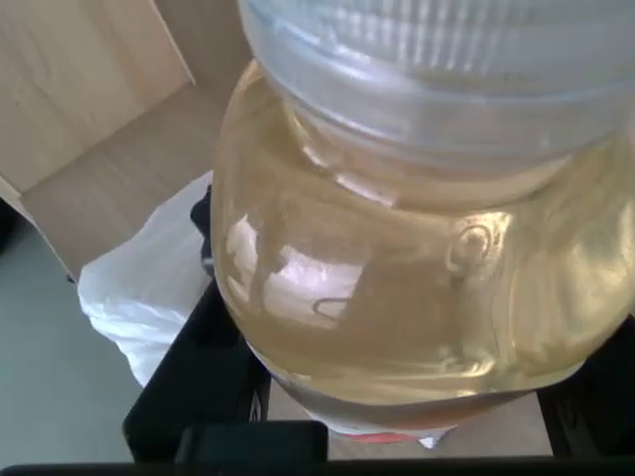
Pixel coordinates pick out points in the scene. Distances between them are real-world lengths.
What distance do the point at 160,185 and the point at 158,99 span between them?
20.6cm

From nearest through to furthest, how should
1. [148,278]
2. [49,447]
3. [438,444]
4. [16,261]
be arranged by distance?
1. [438,444]
2. [148,278]
3. [49,447]
4. [16,261]

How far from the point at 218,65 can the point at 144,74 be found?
123mm

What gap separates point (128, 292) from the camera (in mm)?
419

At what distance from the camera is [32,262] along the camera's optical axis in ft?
5.601

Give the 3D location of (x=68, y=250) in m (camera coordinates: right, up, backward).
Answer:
(-0.322, -0.016, -0.586)

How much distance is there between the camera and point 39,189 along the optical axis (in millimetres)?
687

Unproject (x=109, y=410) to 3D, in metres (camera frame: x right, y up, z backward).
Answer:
(-0.583, -0.487, -1.264)

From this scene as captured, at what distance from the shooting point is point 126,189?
0.638 meters

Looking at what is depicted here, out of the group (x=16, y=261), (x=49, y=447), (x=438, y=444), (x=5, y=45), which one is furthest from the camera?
(x=16, y=261)

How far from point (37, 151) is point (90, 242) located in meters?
0.202

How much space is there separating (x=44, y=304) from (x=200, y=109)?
1208mm

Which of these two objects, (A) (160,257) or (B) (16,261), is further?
(B) (16,261)

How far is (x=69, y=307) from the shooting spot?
5.026ft

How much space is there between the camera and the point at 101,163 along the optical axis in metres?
0.691

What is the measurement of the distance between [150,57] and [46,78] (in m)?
0.149

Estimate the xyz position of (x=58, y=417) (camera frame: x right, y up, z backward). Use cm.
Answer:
(-73.0, -51.0, -128.3)

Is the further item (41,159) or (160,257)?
(41,159)

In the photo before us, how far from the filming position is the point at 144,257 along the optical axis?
1.454ft

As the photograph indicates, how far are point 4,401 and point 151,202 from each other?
115.2 centimetres

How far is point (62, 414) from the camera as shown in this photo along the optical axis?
128.6 centimetres

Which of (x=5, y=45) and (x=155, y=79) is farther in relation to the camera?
(x=155, y=79)

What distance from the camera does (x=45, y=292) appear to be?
1.600 meters
